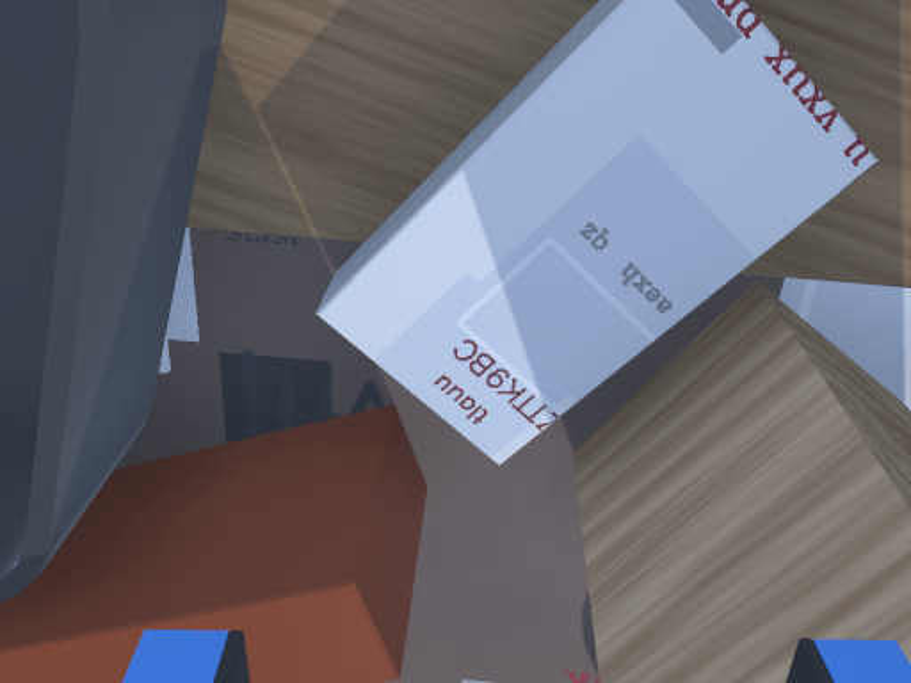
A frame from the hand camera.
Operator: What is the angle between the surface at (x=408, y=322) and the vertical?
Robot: 90 deg
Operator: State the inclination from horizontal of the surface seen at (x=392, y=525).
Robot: 90 deg
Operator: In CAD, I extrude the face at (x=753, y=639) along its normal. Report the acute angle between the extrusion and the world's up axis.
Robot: 90 deg
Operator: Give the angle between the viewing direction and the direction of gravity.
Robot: 28 deg
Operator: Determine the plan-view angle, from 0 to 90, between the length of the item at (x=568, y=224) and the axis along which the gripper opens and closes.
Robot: 48 deg
